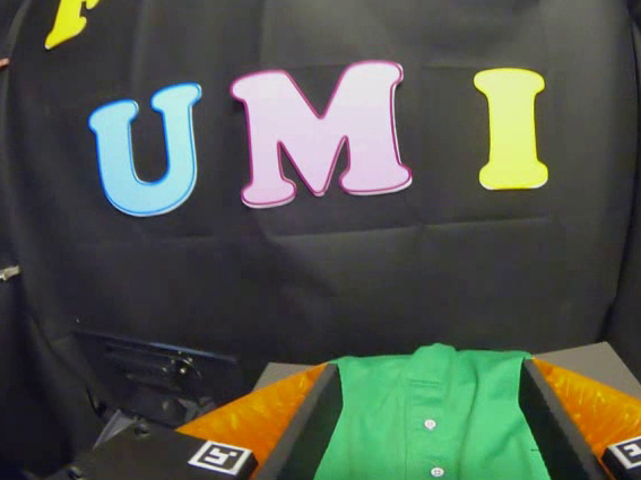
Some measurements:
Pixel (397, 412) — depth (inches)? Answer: Its depth is about 10.3 inches.
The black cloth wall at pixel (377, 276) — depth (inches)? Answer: Its depth is about 31.5 inches.
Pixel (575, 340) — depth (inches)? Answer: Its depth is about 30.4 inches.
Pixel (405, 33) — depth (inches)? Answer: Its depth is about 25.6 inches.
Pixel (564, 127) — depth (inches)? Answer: Its depth is about 25.3 inches.
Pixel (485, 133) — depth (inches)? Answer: Its depth is about 27.0 inches.
